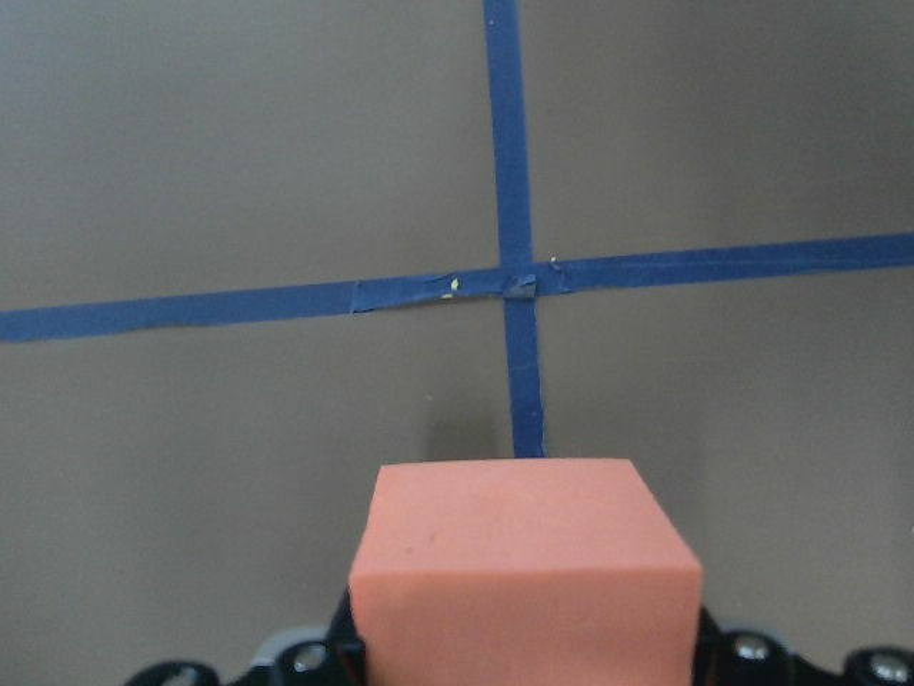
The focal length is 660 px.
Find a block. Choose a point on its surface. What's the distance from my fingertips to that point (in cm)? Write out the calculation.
Where the fingertips would meet: at (509, 584), depth ≈ 16.0 cm
Block: at (503, 572), depth ≈ 11.7 cm
Ahead = object depth − fingertip depth = 11.7 − 16.0 = -4.3 cm
Right of the fingertips ≈ -0.4 cm
Down from the fingertips ≈ -1.8 cm
Straight-line distance = √(ahead² + right² + down²) = √((-4.3)² + (-0.4)² + (-1.8)²) = 4.7 cm
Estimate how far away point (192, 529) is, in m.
0.200
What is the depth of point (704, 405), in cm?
19.8
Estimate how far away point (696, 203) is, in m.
0.199
